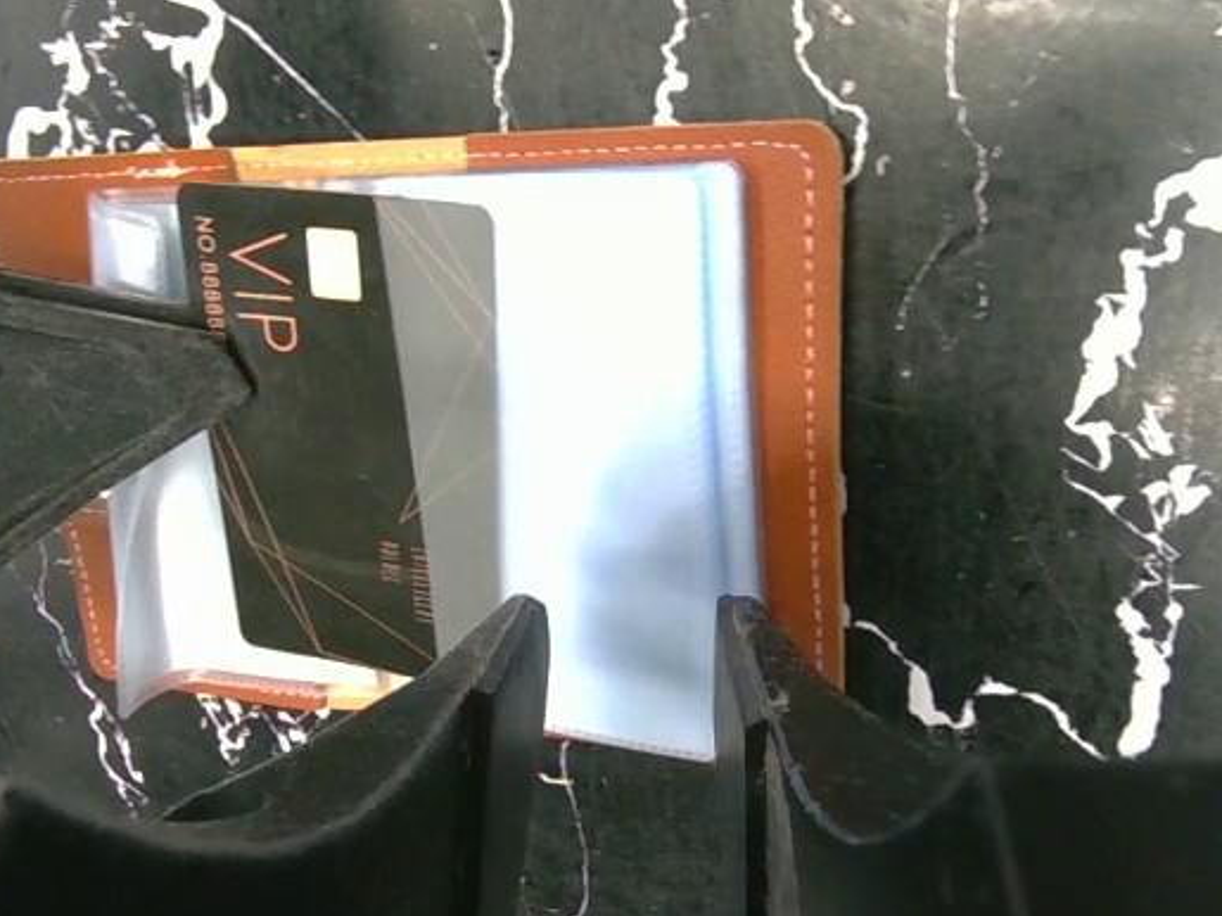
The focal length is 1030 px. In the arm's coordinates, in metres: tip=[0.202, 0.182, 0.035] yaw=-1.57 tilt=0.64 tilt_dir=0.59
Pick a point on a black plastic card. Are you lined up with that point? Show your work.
Black plastic card: pixel (338, 278)
Where the gripper would land if lowered vertically: (667, 574)
Offset right in the picture ≈ -0.055 m
Offset up in the picture ≈ 0.044 m
Picture right, in the arm's axes = (cos(yaw), sin(yaw)) = (cos(-1.57), sin(-1.57)) = (0.001, -1.000)
Picture up, in the arm's axes = (-sin(yaw), cos(yaw)) = (1.000, 0.001)
Move = offset right × picture right + offset up × picture up = -0.055 × (0.001, -1.000) + 0.044 × (1.000, 0.001) = (0.044, 0.055) m
Goal = tip + move = (0.202, 0.182) + (0.044, 0.055) = (0.246, 0.237) m
Distance to move = √(0.044² + 0.055²) = 0.070 m
Lined up (within 0.02 m)? 0.070 ≥ 0.02, so no
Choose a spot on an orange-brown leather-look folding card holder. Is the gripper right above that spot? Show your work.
Orange-brown leather-look folding card holder: pixel (29, 195)
Where the gripper would land if lowered vertically: (667, 574)
Offset right in the picture ≈ -0.126 m
Offset up in the picture ≈ 0.055 m
Picture right, in the arm's axes = (cos(yaw), sin(yaw)) = (cos(-1.57), sin(-1.57)) = (0.001, -1.000)
Picture up, in the arm's axes = (-sin(yaw), cos(yaw)) = (1.000, 0.001)
Move = offset right × picture right + offset up × picture up = -0.126 × (0.001, -1.000) + 0.055 × (1.000, 0.001) = (0.055, 0.126) m
Goal = tip + move = (0.202, 0.182) + (0.055, 0.126) = (0.257, 0.308) m
Distance to move = √(0.055² + 0.126²) = 0.137 m
Lined up (within 0.02 m)? 0.137 ≥ 0.02, so no
